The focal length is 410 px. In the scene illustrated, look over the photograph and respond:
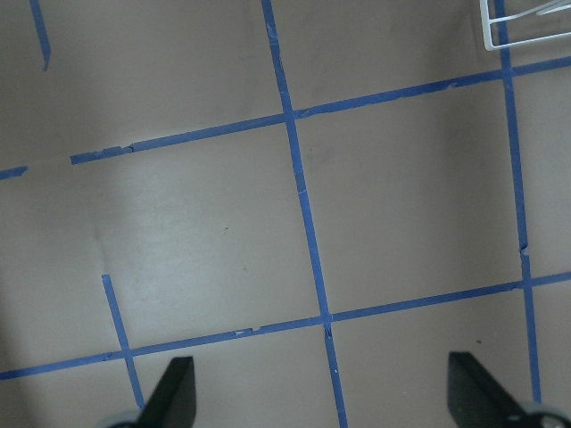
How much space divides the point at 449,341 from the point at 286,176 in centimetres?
27.9

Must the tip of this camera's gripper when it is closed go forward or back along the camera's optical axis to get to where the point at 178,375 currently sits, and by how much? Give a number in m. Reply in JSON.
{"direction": "back", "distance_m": 0.030}

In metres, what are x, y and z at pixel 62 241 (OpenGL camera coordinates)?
(-0.263, -0.032, -0.486)

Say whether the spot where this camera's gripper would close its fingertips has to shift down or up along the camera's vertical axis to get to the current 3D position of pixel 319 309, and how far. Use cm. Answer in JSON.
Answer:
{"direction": "down", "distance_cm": 5.7}

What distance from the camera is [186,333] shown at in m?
0.503

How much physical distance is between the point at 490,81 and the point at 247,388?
0.452m

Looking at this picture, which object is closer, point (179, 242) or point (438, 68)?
point (438, 68)

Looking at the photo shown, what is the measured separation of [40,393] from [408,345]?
46.3 cm

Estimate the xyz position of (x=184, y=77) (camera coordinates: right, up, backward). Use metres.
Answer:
(-0.112, 0.149, -0.450)

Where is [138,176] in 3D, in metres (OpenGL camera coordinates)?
(-0.169, 0.042, -0.471)

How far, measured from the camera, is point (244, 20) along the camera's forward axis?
1.440ft

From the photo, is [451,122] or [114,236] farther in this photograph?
[114,236]

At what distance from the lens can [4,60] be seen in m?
0.451

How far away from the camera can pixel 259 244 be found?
1.581 ft

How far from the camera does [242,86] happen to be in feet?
1.480

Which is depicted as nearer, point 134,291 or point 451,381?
point 451,381

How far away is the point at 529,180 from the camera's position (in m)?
0.463

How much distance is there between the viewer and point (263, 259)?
1.591 ft

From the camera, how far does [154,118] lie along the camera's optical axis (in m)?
0.459

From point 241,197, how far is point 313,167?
0.291ft

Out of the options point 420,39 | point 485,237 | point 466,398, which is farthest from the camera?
point 485,237

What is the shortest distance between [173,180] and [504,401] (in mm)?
415

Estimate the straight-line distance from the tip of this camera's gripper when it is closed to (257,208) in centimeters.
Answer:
32.4

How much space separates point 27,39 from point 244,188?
28.4 cm

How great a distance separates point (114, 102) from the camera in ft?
1.498

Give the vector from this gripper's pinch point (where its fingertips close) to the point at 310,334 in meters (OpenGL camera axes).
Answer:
(0.017, -0.088, -0.340)

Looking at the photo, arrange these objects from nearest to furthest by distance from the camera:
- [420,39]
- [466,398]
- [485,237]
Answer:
[466,398]
[420,39]
[485,237]
